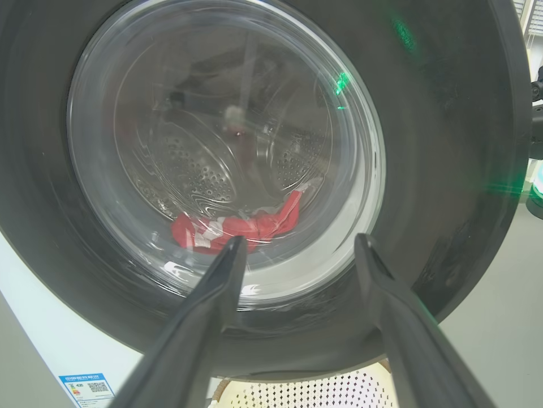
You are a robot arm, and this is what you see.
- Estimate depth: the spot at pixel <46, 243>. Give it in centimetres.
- 30.1 cm
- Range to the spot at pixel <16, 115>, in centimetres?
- 24.9 cm
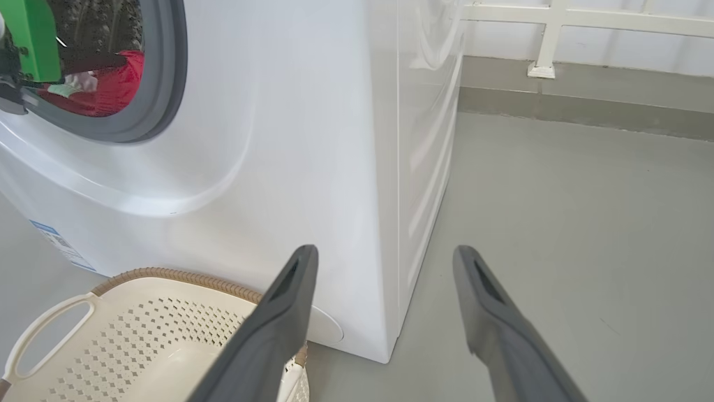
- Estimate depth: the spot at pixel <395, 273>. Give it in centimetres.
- 31.6 cm
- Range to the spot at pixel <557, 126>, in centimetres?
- 79.2 cm
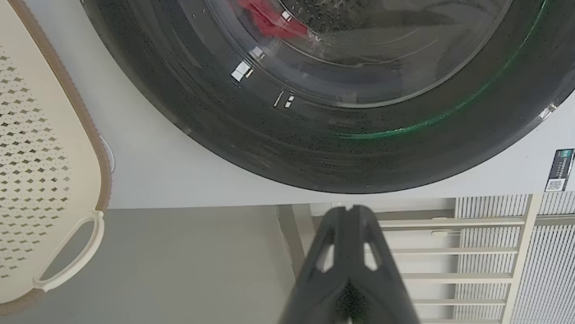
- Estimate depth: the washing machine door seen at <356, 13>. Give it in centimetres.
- 42.4 cm
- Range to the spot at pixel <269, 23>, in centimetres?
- 45.3 cm
